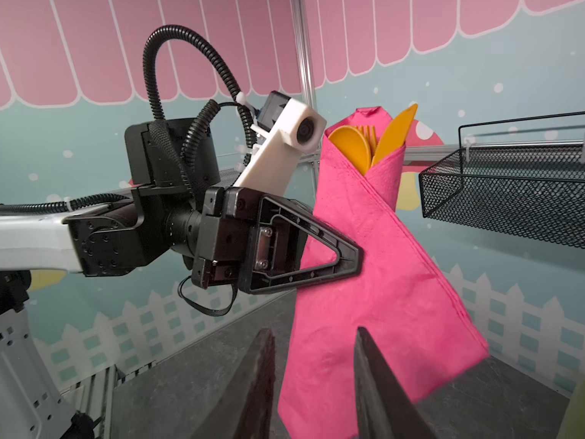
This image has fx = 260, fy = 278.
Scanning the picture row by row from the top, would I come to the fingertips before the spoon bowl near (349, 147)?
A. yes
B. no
B
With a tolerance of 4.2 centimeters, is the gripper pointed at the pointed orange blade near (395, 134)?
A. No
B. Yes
A
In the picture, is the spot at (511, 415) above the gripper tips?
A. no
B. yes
A
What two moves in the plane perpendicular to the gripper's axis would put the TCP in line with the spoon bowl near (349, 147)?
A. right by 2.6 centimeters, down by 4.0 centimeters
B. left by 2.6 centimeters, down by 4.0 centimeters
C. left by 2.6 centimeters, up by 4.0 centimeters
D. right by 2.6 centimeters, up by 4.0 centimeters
D
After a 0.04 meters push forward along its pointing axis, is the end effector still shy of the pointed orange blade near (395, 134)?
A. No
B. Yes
B
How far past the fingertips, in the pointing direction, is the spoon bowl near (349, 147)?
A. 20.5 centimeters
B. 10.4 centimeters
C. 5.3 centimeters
B
